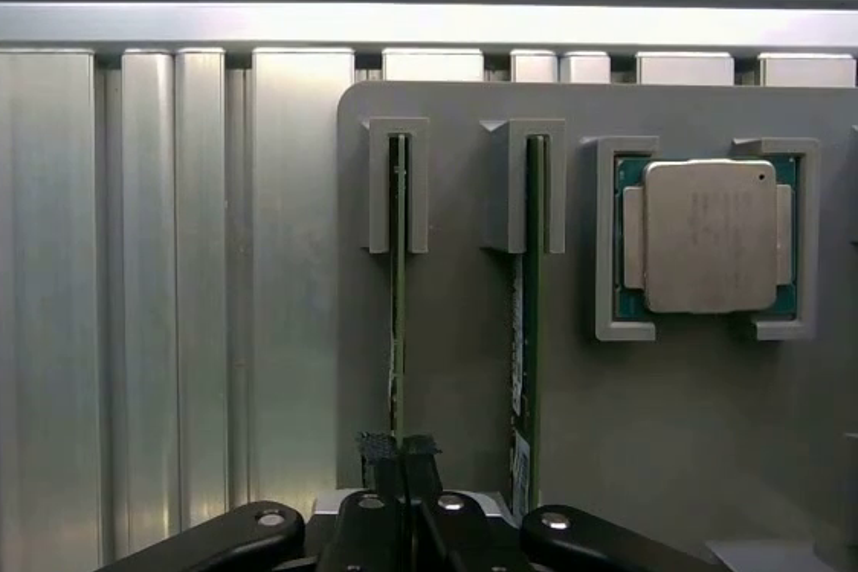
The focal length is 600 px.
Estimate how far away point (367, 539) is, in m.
0.086
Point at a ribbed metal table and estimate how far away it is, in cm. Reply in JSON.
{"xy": [112, 316], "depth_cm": 18.6}
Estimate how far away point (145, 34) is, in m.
0.182
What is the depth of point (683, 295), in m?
0.167
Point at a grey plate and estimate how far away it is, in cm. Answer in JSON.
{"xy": [460, 345], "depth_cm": 17.8}
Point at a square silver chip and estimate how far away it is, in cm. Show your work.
Location: (709, 237)
Edge pixels: (709, 159), (709, 313)
Size in pixels = 313 - 159 = 154 px
True size: about 4.3 cm
Depth = focal length * true size / size in pixels = 600 * 4.3 / 154 = 16.8 cm
